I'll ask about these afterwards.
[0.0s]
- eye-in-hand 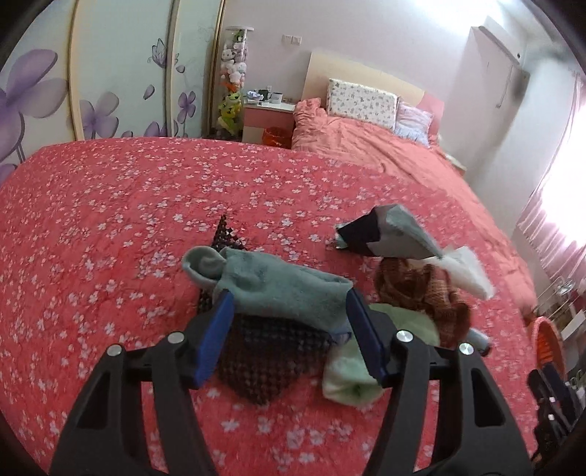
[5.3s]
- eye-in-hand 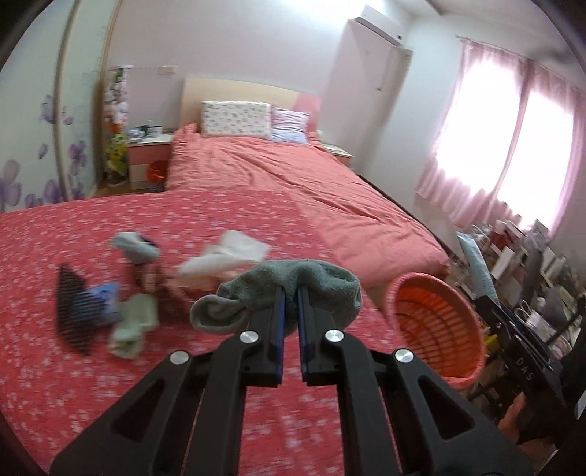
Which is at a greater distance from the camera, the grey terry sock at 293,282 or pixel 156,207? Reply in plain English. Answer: Pixel 156,207.
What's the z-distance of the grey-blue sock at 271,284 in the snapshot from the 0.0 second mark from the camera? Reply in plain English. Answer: That's 129mm.
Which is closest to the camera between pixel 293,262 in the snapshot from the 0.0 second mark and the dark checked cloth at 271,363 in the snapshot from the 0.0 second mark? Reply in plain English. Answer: Going with the dark checked cloth at 271,363 in the snapshot from the 0.0 second mark.
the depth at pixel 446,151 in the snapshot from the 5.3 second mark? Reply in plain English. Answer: About 1912mm from the camera.
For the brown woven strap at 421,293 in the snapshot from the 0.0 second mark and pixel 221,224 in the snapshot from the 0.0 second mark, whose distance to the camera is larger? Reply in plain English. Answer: Probably pixel 221,224 in the snapshot from the 0.0 second mark.
